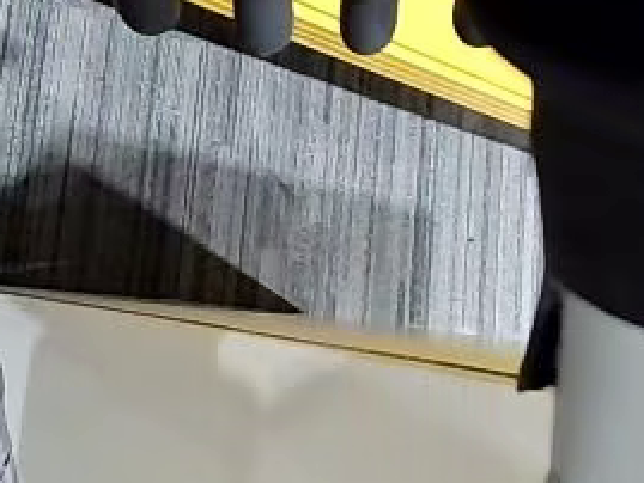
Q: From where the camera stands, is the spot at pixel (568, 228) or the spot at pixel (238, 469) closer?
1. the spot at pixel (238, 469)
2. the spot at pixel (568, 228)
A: 2
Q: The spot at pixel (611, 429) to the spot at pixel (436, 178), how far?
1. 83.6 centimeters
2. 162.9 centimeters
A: 1
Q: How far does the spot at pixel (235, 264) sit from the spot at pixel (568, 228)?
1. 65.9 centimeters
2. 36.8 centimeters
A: 1
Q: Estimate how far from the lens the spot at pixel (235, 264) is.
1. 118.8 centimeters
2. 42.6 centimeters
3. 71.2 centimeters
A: 3
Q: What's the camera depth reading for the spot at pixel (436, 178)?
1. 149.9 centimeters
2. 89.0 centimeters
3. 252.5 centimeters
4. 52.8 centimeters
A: 2
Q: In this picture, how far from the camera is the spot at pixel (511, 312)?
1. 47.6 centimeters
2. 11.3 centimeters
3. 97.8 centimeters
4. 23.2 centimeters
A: 3
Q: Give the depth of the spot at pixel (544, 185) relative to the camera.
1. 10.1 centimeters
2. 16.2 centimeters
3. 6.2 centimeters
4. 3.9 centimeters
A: 3
